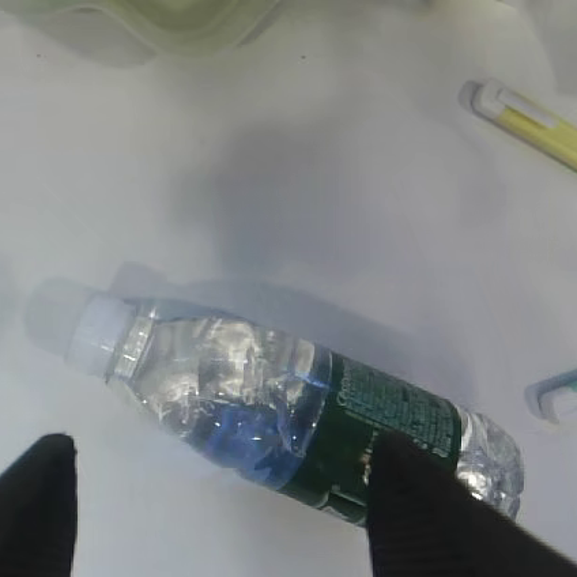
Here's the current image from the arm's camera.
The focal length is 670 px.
- lens-to-bottle distance: 246 mm
- sideways alignment to the bottle: 21 mm to the right
